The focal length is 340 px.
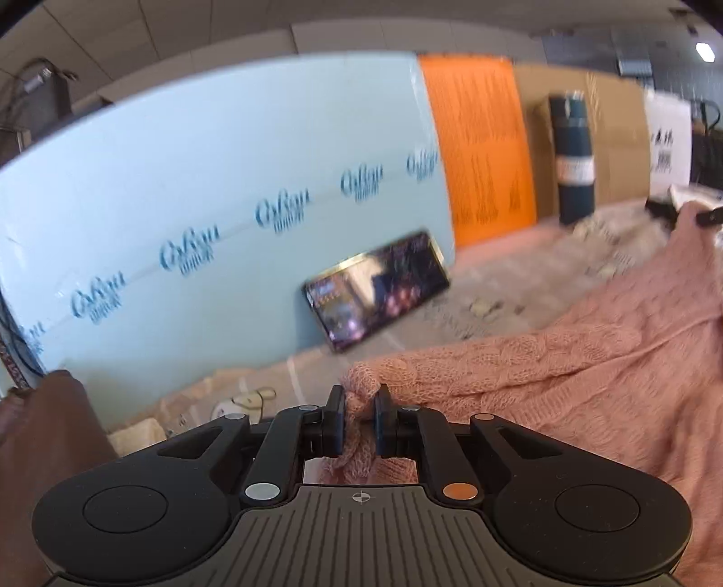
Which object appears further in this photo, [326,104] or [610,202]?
[610,202]

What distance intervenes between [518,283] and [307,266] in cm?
22.8

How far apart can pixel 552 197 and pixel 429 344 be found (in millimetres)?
410

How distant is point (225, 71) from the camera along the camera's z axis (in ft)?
0.699

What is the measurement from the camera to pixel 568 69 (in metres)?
0.408

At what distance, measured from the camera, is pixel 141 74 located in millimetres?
2448

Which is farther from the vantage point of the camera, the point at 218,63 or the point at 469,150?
the point at 218,63

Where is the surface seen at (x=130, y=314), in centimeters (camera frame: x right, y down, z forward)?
(-18.6, 0.3, 22.4)

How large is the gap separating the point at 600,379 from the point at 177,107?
36.6cm

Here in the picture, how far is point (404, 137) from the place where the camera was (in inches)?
13.07

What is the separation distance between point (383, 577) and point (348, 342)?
0.913ft

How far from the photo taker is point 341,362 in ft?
0.984

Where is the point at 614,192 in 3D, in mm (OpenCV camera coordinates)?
(528, -249, 532)

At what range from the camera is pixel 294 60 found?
0.241 meters

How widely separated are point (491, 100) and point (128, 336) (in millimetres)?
539

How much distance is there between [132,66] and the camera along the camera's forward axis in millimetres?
2249

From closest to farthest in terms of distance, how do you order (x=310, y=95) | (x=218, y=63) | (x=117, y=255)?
(x=117, y=255), (x=310, y=95), (x=218, y=63)

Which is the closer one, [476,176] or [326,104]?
[326,104]

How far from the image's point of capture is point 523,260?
38.8 cm

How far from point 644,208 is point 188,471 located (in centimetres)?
78.4

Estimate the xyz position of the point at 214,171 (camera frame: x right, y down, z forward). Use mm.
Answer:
(-119, -112, 236)

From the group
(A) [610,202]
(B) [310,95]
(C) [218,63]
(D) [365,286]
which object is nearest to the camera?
(B) [310,95]

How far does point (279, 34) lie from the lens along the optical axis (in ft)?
9.486
